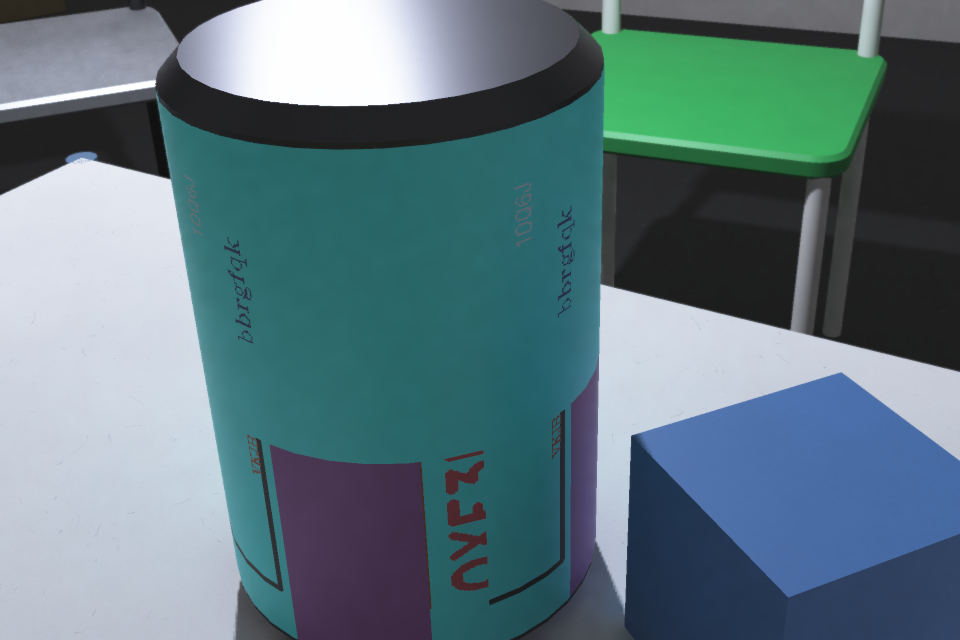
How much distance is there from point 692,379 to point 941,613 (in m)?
0.12

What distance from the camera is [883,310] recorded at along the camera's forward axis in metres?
2.03

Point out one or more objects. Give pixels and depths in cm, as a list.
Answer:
- can (397, 305): 18.6 cm

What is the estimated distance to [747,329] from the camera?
1.087 ft

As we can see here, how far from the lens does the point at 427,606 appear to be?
217mm

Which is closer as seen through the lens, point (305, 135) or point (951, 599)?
point (305, 135)

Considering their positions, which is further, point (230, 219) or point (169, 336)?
point (169, 336)

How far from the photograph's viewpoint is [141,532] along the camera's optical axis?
0.27 meters

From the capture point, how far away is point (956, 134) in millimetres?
2676

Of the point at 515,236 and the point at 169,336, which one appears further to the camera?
the point at 169,336

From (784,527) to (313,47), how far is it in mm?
107

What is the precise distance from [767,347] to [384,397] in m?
0.16

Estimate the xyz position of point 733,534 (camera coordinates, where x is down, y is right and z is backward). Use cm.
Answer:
(3.3, 3.9, -19.1)

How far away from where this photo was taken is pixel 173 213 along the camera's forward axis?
408 mm

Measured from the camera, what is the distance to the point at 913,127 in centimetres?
271.9

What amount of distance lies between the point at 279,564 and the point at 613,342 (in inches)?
5.25

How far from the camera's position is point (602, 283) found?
82.08 inches

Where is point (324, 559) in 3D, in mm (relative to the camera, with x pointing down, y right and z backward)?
(42, -27, -215)
